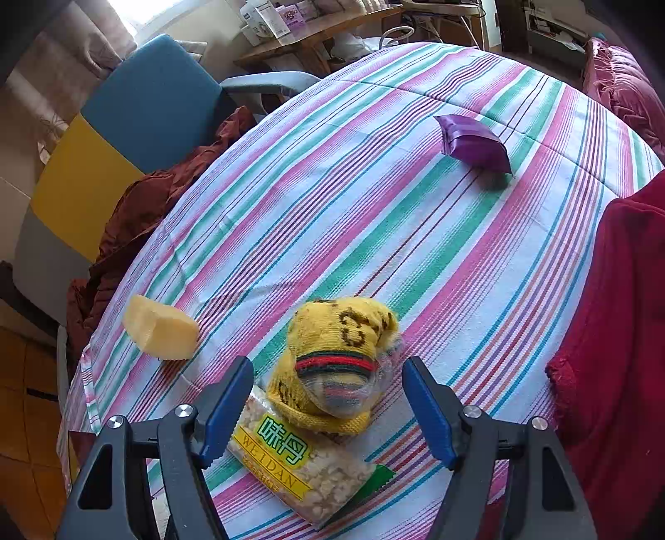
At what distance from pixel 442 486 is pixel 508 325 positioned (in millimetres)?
99

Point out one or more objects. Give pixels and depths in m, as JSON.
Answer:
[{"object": "snack packet", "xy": [290, 461], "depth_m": 0.118}, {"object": "purple packet", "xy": [474, 143], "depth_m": 0.138}, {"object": "tablecloth", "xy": [374, 199], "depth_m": 0.186}]

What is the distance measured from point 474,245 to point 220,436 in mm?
169

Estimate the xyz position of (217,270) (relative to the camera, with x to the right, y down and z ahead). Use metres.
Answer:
(-0.103, -0.019, 0.228)

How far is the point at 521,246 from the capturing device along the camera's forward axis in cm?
12.8

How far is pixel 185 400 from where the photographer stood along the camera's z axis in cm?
19.0

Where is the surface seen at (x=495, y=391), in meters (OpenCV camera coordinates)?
(0.091, 0.055, 0.109)

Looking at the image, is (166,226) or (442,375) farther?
(166,226)

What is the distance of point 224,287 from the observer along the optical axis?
0.705 feet

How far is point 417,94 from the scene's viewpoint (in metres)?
0.217

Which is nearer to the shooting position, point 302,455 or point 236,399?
point 236,399

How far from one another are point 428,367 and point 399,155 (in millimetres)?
172

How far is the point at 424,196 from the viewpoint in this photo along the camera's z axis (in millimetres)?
170

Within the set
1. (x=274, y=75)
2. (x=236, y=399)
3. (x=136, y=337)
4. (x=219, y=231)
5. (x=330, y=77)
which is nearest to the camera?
(x=236, y=399)

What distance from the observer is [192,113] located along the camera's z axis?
58.7 centimetres

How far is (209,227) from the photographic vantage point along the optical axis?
258 millimetres

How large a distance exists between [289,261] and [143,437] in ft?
0.523

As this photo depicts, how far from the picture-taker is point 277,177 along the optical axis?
0.787 ft
